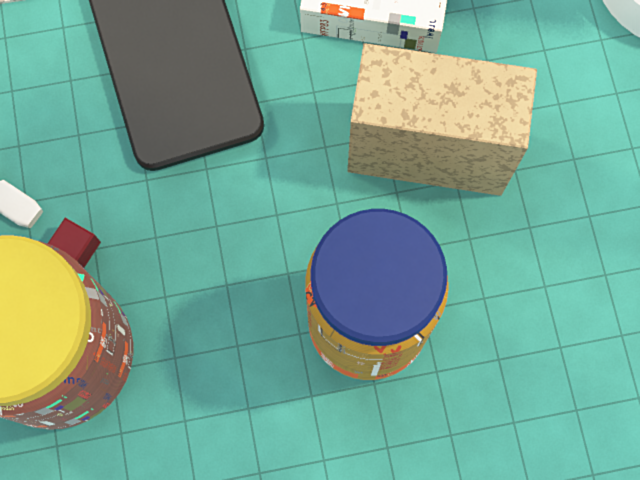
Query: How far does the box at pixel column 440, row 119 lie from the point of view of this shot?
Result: 0.488 m
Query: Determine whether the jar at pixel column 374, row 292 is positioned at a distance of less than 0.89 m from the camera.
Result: Yes
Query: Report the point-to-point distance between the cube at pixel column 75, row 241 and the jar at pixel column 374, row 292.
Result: 0.183 m
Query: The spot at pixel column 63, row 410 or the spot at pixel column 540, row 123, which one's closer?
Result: The spot at pixel column 63, row 410
